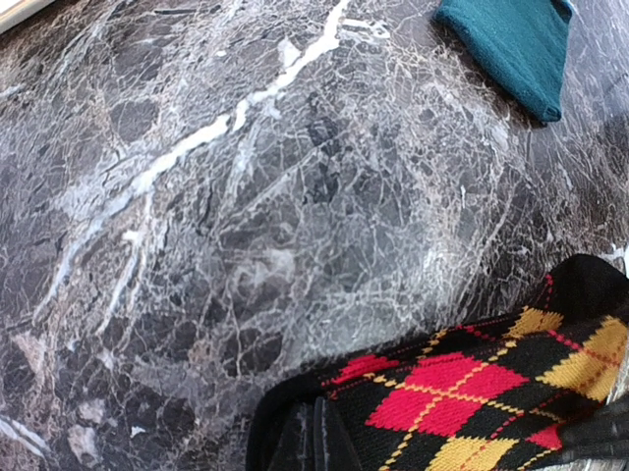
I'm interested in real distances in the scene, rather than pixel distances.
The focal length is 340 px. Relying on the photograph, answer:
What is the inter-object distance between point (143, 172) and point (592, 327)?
0.526ft

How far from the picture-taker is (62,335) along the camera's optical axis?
8.5cm

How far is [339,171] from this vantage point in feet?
0.359

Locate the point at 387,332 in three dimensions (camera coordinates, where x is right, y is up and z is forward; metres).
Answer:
(0.027, -0.032, 0.107)

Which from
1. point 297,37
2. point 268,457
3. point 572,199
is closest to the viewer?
point 268,457

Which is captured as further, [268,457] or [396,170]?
[396,170]

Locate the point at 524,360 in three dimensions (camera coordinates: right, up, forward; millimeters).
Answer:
(70, -40, 88)

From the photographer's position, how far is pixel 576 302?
10.9cm

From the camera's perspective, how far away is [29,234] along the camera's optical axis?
0.086m

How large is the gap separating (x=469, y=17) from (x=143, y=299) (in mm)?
174

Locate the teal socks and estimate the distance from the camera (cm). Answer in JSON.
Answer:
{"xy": [516, 44], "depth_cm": 13.3}

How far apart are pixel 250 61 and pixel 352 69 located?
3.8 centimetres

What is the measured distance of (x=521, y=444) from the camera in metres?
0.098

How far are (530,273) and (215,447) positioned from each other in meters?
0.140

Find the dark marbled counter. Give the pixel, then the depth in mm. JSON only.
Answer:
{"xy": [246, 197], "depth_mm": 102}

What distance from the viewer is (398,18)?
12.4cm

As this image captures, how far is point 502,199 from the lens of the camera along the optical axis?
12.3cm

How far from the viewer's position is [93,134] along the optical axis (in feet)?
0.309

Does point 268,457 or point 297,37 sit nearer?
point 268,457
